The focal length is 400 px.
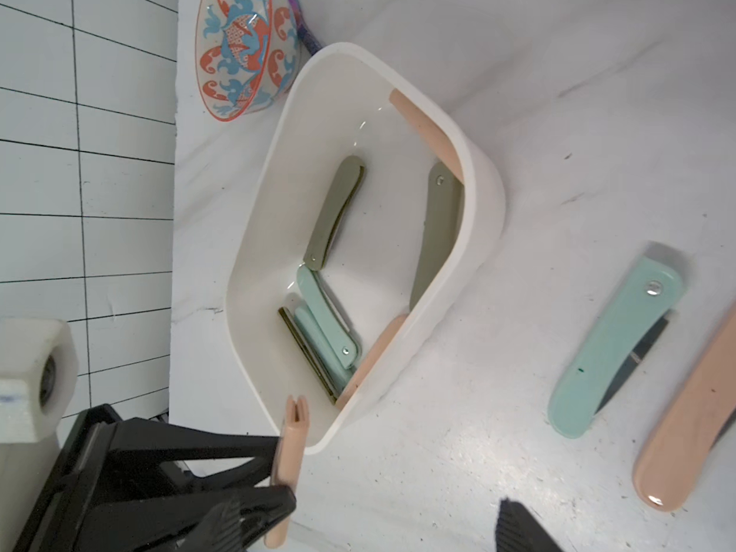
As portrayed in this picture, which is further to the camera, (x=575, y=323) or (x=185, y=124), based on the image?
(x=185, y=124)

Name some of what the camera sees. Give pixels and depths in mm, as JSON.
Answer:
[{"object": "patterned bowl", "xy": [238, 40], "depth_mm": 383}]

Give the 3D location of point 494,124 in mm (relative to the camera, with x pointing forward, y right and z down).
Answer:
(244, 76, -84)

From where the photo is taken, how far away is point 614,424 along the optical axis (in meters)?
0.205

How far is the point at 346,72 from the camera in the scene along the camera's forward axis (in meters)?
0.255

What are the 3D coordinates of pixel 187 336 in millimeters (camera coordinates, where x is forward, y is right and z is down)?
(561, -257, 82)

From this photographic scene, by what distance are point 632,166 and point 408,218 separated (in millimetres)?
134

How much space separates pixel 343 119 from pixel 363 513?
30.3 centimetres

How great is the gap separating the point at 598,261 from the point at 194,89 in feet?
1.613

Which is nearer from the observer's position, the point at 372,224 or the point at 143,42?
the point at 372,224

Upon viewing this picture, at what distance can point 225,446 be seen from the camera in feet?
0.607

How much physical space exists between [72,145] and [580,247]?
612 mm

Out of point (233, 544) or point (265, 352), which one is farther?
point (265, 352)

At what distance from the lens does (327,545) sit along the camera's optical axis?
37.0 cm

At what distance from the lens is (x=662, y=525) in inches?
7.54

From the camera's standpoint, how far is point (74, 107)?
0.524m

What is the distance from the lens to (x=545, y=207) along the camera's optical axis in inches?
8.90

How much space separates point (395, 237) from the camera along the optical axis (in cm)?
29.4
